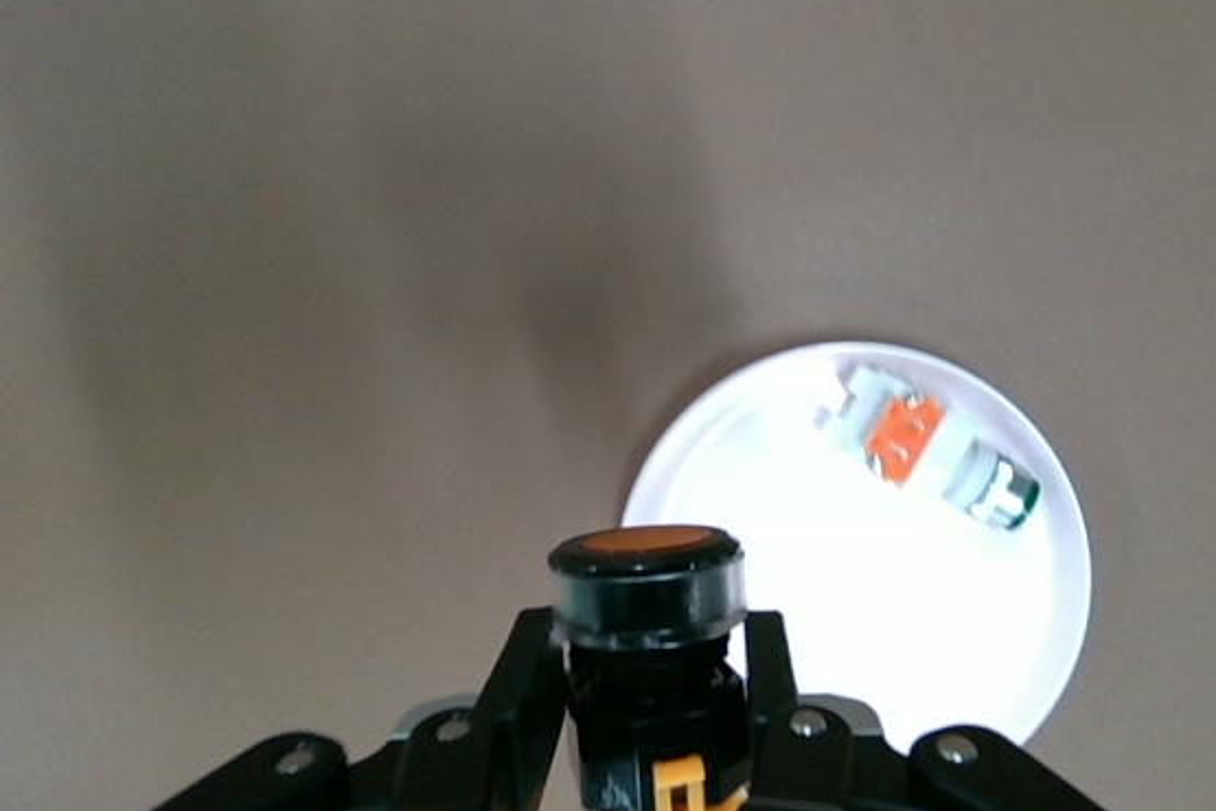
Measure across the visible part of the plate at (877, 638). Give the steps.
Physical size ≈ 18.0 cm
Opposite edges: (728, 377), (1061, 694)
Apparent size = √((1061 − 728)² + (694 − 377)²) = 460 px
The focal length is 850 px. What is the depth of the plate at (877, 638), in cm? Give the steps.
Depth = focal length × physical size / apparent size = 850 × 18.0 / 460 = 33.3 cm
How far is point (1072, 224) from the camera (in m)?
0.343
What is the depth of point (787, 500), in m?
0.346
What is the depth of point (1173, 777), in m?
0.346
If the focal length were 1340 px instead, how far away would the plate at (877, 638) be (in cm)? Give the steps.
Depth = focal length × physical size / apparent size = 1340 × 18.0 / 460 = 52.4 cm
